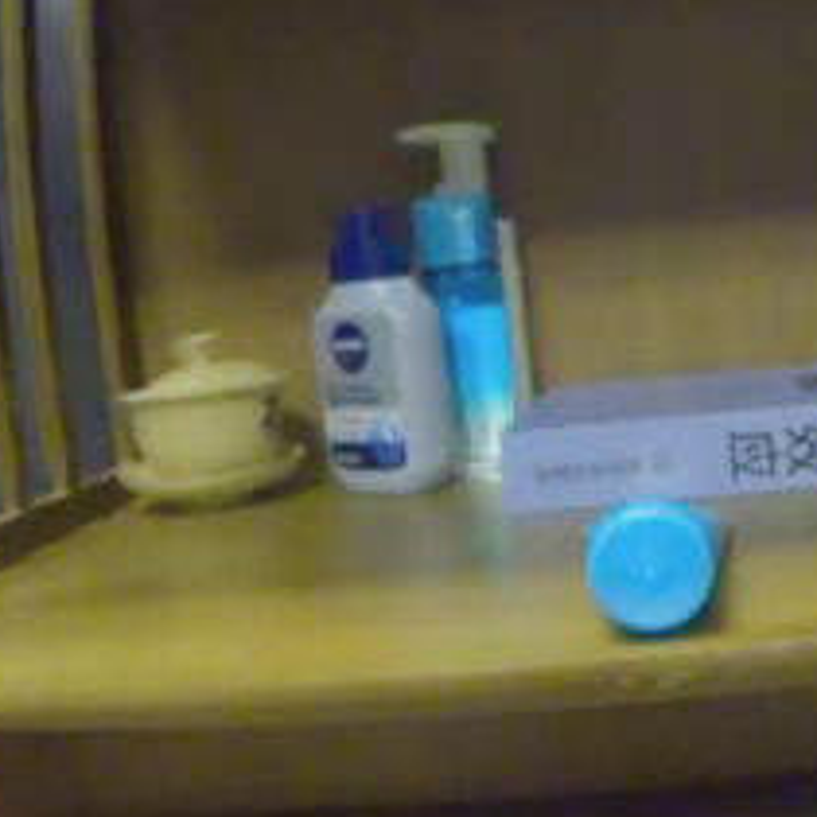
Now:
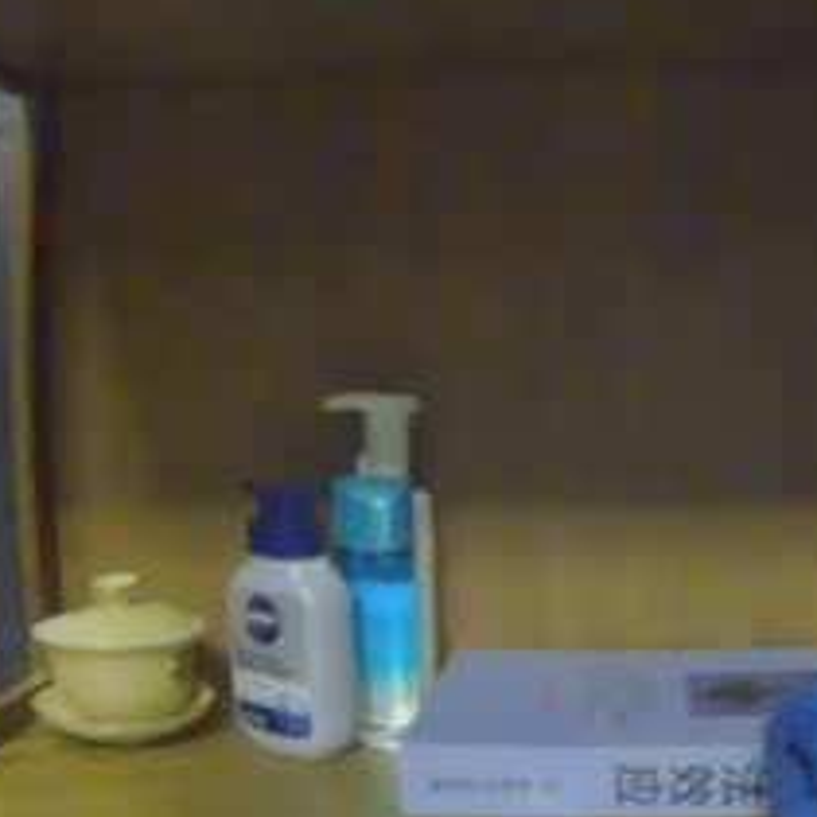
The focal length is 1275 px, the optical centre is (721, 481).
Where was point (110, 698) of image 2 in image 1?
[197, 450]
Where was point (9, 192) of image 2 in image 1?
out of view
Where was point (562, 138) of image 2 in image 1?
out of view
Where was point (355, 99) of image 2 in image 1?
out of view
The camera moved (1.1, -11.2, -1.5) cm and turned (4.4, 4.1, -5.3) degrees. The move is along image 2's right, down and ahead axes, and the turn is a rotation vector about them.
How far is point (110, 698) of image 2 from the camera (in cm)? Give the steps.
Same point in image 1: (197, 450)
Lens distortion: too large to triangulate
Depth ≈ 53.9 cm
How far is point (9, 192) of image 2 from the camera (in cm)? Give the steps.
Same point in image 1: out of view, so can't triangulate
Depth ≈ 57.8 cm
